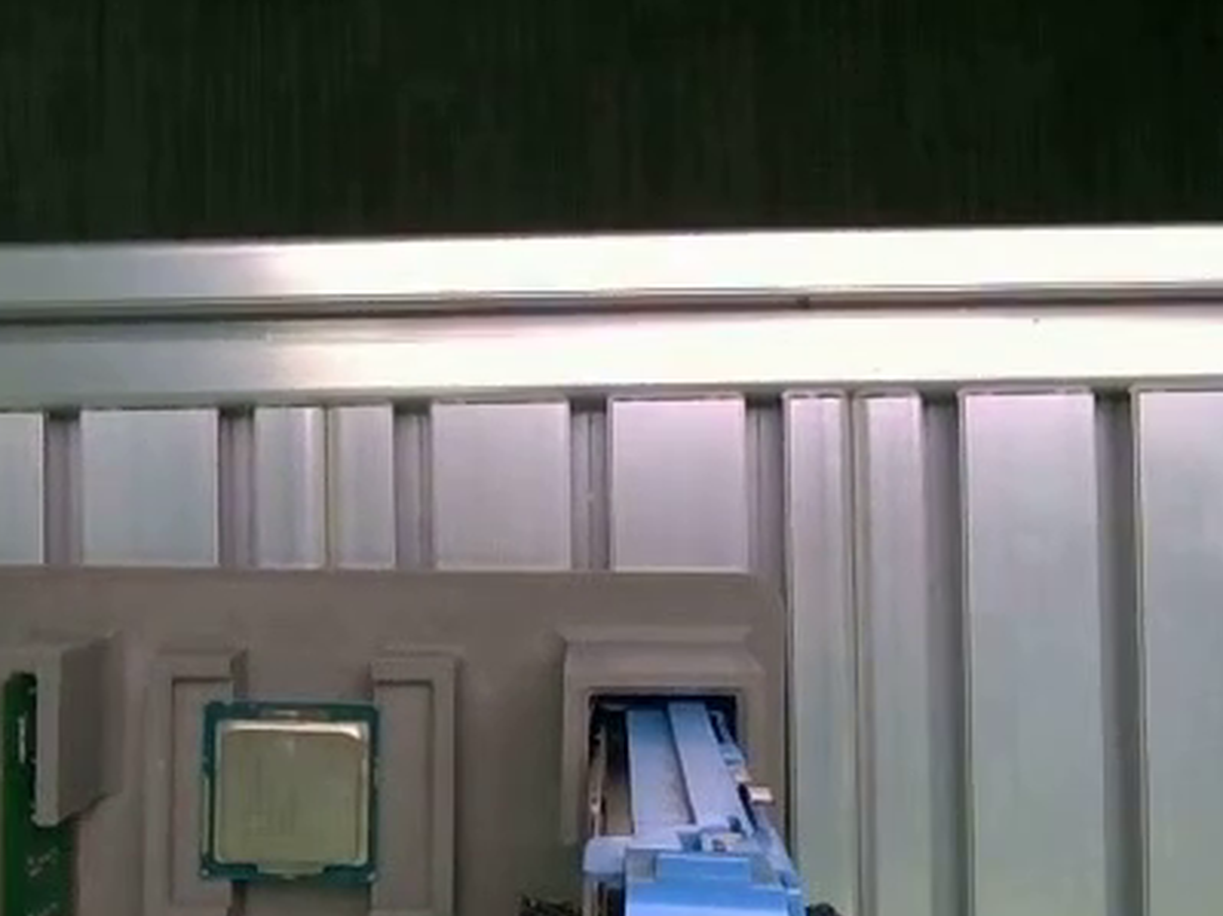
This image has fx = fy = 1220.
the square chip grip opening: 1.4 in
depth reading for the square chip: 9.9 in
